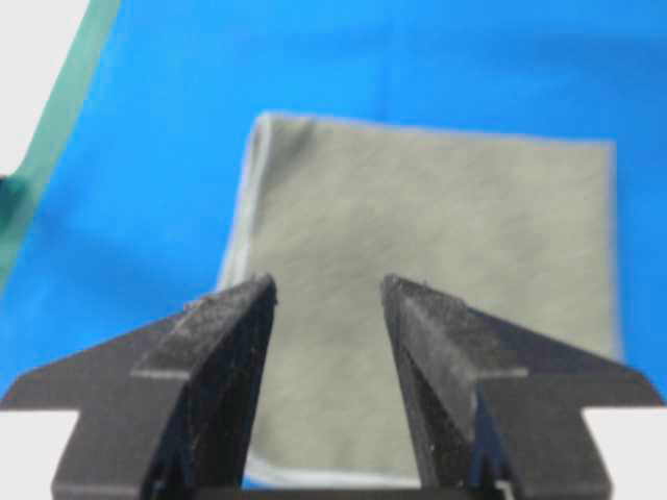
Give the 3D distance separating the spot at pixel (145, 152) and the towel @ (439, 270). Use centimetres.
21.6 cm
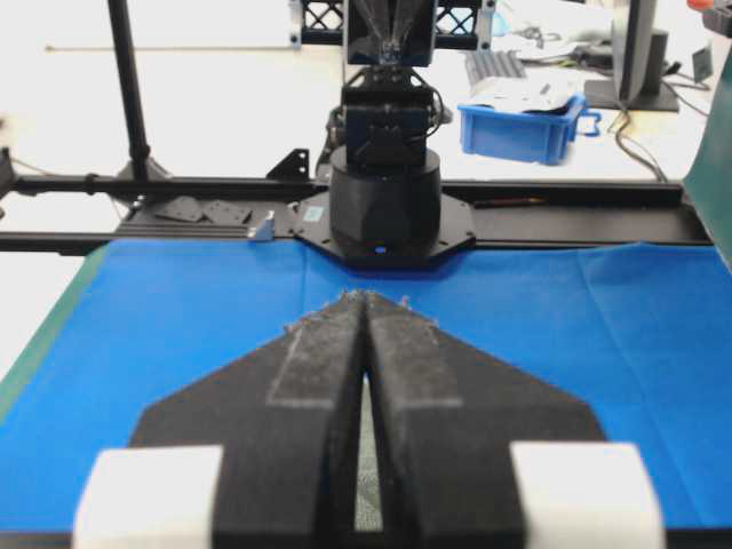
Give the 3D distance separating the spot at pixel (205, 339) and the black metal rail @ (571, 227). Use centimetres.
44.1 cm
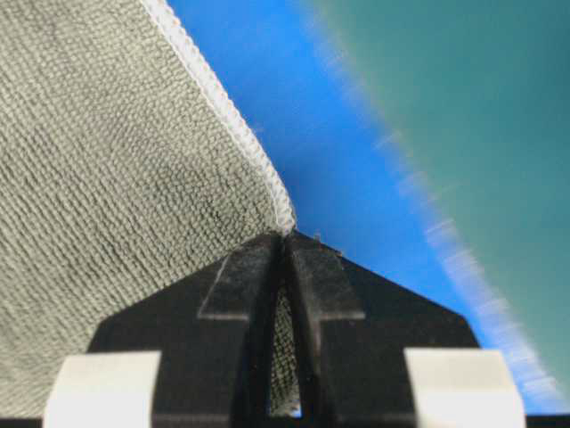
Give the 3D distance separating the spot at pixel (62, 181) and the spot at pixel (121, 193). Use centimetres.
1.7 cm
